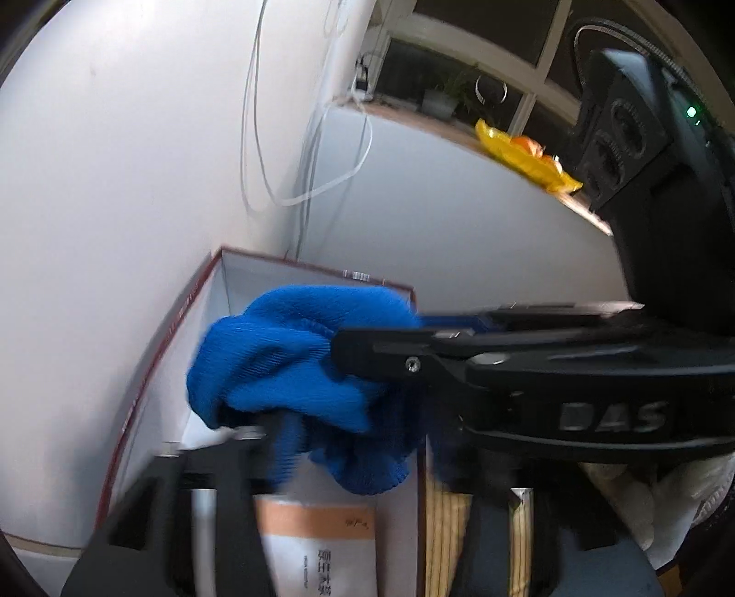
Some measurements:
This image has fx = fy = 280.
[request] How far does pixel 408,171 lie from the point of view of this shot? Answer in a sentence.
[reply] It's about 19.1 inches away.
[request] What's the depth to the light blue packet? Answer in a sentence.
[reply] I can't find the light blue packet in this picture.
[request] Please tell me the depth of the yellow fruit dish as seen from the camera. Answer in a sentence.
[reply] The depth is 16.3 inches.
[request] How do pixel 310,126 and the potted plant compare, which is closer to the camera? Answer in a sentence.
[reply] Pixel 310,126 is closest.
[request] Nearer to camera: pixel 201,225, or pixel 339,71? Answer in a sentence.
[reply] The closer one is pixel 201,225.
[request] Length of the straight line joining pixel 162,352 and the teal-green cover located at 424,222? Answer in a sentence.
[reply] This photo doesn't show any teal-green cover.
